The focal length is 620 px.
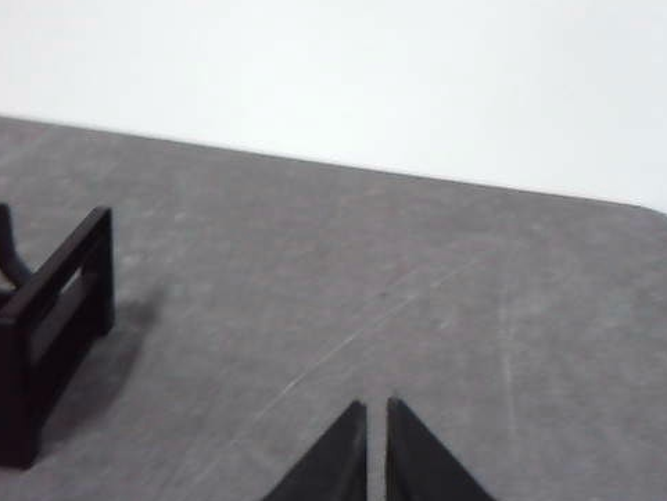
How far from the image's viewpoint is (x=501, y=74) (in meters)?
0.67

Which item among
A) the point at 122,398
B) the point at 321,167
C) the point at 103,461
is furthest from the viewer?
the point at 321,167

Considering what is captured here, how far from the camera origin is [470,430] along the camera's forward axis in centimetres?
34.4

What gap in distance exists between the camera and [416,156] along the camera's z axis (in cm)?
72.1

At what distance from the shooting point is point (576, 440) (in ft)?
1.14

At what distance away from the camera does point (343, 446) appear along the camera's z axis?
0.10 meters

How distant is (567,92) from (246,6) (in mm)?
353

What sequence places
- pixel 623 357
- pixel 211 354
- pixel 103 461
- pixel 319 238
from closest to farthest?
pixel 103 461 < pixel 211 354 < pixel 623 357 < pixel 319 238

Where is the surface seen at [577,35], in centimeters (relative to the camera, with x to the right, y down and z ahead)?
(25.5, -22.5, 64.9)

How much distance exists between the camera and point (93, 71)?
69.4 centimetres

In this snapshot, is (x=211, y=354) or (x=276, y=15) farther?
(x=276, y=15)

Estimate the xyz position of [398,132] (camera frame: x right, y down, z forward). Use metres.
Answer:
(0.074, -0.134, 0.710)

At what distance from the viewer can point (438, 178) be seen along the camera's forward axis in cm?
73.8

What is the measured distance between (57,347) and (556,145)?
57.7cm

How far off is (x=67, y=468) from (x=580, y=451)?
26.3cm

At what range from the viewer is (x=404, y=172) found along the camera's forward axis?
28.80 inches

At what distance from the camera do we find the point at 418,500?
0.270 feet

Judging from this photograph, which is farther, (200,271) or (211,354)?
(200,271)

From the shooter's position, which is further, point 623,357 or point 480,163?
point 480,163

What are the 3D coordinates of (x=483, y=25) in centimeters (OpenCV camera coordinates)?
(15.6, -23.3, 65.1)

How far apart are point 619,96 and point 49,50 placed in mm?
610

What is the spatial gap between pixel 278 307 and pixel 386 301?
82mm

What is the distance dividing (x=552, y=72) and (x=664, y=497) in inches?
18.95
